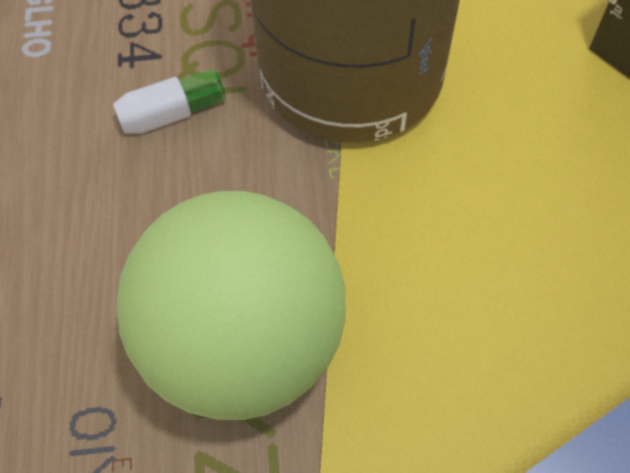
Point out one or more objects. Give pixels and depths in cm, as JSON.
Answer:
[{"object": "plug", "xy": [168, 101], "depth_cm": 29.0}]

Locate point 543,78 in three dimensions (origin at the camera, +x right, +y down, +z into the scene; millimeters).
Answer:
(91, -63, 307)

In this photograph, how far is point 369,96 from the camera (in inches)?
10.37

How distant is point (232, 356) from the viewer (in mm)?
197

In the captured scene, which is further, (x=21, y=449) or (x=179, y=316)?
(x=21, y=449)

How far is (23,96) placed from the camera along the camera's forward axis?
0.31 meters

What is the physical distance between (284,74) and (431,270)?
85mm

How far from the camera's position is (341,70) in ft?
0.83

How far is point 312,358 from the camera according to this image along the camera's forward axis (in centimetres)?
20.8

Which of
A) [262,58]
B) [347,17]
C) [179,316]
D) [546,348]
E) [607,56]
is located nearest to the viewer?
[179,316]

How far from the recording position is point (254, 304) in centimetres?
19.6

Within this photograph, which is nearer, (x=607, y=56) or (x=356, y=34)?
(x=356, y=34)

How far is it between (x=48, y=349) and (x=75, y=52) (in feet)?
0.42

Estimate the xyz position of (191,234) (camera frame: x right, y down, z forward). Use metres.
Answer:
(-0.032, -0.001, 0.203)

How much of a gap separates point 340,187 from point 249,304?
99mm

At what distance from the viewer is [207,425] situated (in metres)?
0.24

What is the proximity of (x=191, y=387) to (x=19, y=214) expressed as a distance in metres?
0.12

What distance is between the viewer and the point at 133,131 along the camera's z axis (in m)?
0.29
